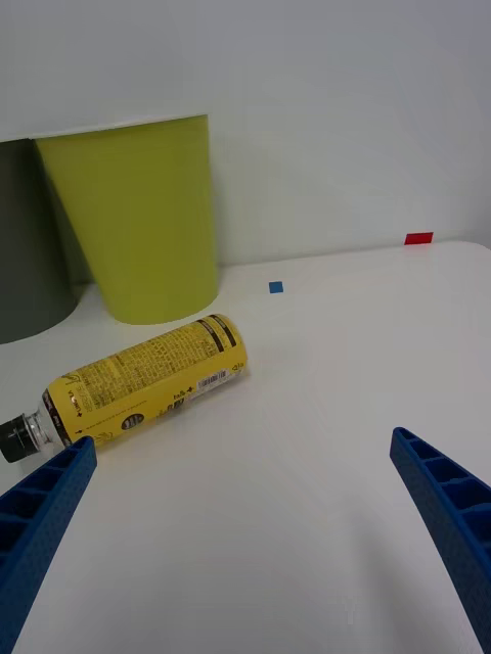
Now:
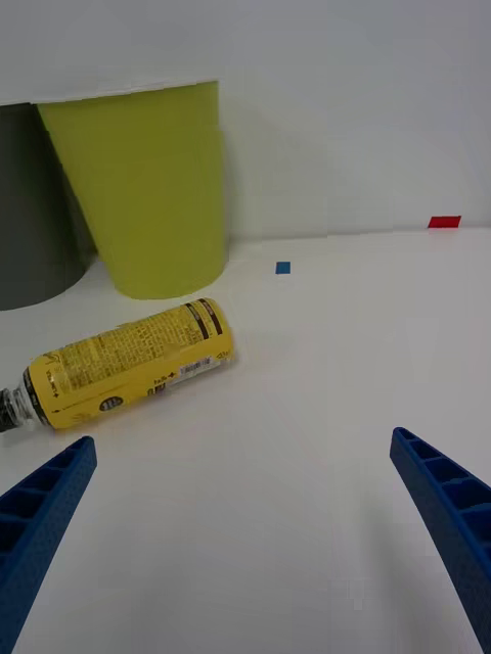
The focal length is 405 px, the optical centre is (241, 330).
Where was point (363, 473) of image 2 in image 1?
[392, 464]
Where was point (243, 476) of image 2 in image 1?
[277, 479]
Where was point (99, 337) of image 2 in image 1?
[117, 356]
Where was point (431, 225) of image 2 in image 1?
[407, 242]
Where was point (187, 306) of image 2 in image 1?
[199, 322]
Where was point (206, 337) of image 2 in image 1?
[221, 350]
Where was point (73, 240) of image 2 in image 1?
[66, 272]
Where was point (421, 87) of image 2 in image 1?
[389, 118]
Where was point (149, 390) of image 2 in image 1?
[169, 406]
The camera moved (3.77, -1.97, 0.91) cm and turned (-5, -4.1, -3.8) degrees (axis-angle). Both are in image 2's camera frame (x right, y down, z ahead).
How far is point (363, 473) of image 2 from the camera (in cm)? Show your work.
In image 1: (392, 464)
Lens distortion: small
Without the rotation = (392, 464) rotated by (5, 4.1, 3.8) degrees = (413, 440)
Parallax in x = 413 − 363 = 50 px
Pixels from centre = 413 − 241 = 172 px
Depth = (focal length × move right − pixels from centre × move ahead) ÷ parallax = (405 × 3.77 − 172 × 0.91) ÷ 50 = (1526.85 − 156.52) ÷ 50 = 1370.33 ÷ 50 = 27.4 cm
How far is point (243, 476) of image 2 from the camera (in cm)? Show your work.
In image 1: (277, 479)
Lens distortion: small
Without the rotation = (277, 479) rotated by (5, 4.1, 3.8) degrees = (296, 444)
Parallax in x = 296 − 243 = 53 px
Pixels from centre = 296 − 241 = 55 px
Depth = (focal length × move right − pixels from centre × move ahead) ÷ parallax = (405 × 3.77 − 55 × 0.91) ÷ 53 = (1526.85 − 50.05) ÷ 53 = 1476.8 ÷ 53 = 27.9 cm
